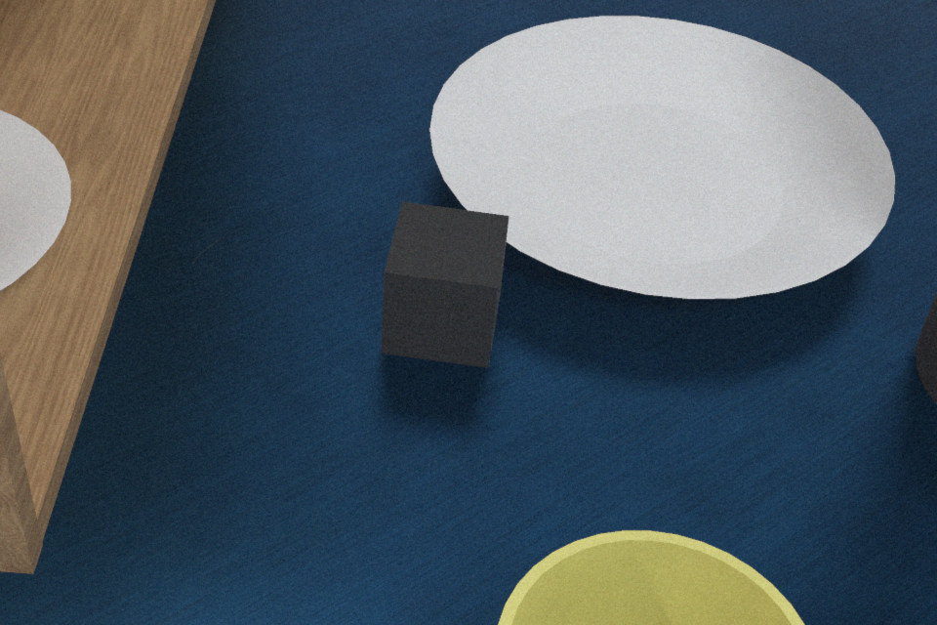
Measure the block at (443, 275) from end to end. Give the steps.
True span ≈ 5.7 cm
Opposite edges: (432, 360), (452, 208)
Apparent span = √((452 − 432)² + (360 − 208)²) = 153 px
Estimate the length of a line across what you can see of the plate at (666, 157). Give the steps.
True span ≈ 19.4 cm
Opposite edges: (432, 111), (892, 203)
Apparent span = √((892 − 432)² + (203 − 111)²) = 469 px
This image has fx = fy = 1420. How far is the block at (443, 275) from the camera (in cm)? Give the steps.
Depth = focal length × true span / apparent span = 1420 × 5.7 / 153 = 52.9 cm
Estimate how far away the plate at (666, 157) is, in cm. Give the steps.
Depth = focal length × true span / apparent span = 1420 × 19.4 / 469 = 58.7 cm
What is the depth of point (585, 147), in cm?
62.8
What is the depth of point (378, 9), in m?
0.706
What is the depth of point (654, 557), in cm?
35.9
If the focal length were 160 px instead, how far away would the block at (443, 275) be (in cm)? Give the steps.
Depth = focal length × true span / apparent span = 160 × 5.7 / 153 = 6.0 cm
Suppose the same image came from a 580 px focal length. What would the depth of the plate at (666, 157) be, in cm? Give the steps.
Depth = focal length × true span / apparent span = 580 × 19.4 / 469 = 24.0 cm
